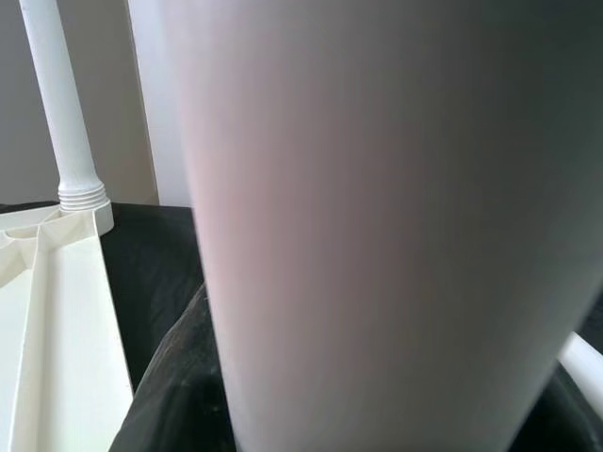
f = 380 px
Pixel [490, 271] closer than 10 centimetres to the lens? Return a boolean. True
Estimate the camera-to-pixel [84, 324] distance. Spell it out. Thirty-one centimetres
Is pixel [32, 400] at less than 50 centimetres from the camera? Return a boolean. True
